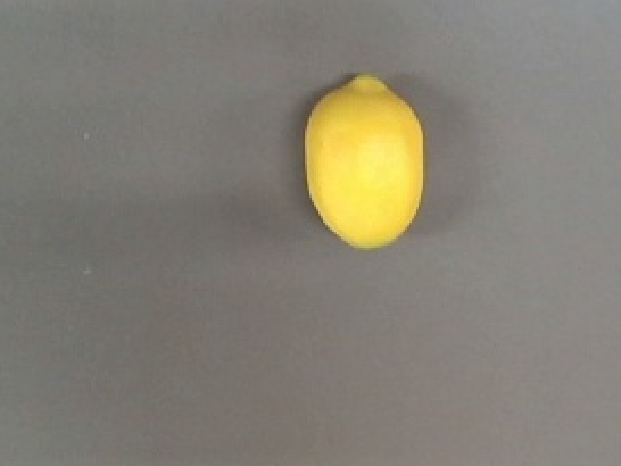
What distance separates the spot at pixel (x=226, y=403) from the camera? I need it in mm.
564 millimeters
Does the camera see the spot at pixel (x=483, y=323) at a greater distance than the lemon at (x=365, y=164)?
yes
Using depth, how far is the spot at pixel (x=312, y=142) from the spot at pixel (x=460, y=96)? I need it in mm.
89 millimeters
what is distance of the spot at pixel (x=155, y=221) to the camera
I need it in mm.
530 millimeters
